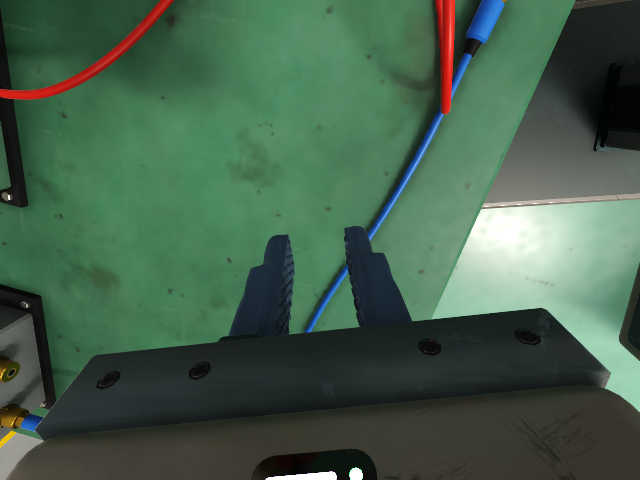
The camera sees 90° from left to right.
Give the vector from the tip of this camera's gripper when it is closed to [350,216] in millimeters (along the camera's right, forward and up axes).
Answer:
(29, 129, 26)

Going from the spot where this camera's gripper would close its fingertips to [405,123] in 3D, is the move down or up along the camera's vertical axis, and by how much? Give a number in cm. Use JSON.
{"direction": "up", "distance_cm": 9.9}

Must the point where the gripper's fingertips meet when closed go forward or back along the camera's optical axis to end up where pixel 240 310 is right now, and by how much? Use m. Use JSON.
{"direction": "back", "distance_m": 0.056}

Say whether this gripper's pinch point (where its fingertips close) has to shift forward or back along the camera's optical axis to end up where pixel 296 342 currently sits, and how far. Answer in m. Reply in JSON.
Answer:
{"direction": "back", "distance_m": 0.090}

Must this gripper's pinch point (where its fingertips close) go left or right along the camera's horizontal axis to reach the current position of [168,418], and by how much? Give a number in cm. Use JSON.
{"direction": "left", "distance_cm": 2.8}

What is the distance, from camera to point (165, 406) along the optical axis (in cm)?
6.3

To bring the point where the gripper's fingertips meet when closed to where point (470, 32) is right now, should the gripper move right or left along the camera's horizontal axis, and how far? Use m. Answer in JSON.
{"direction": "right", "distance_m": 0.105}

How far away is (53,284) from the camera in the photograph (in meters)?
0.370

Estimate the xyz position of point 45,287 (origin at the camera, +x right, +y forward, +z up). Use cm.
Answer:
(-32.3, 37.3, -5.6)

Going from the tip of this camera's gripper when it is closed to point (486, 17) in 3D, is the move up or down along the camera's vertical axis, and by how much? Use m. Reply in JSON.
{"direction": "up", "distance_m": 0.154}

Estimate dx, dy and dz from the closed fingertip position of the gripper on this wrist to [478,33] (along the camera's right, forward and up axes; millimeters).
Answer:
(109, 53, 145)

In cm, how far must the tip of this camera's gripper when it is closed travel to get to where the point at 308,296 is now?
17.6

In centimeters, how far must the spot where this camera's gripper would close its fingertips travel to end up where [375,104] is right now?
15.2

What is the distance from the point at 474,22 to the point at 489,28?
0.036 ft

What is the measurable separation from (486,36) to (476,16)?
0.049 ft

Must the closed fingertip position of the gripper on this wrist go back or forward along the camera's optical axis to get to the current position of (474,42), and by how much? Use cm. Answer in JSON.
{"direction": "forward", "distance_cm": 5.8}

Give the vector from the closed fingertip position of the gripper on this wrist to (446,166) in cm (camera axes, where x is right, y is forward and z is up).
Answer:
(10.7, 10.2, 6.5)

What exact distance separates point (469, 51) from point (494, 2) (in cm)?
2.9

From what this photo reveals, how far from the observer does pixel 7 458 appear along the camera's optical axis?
0.766 meters

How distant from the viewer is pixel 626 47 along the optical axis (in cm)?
65.4
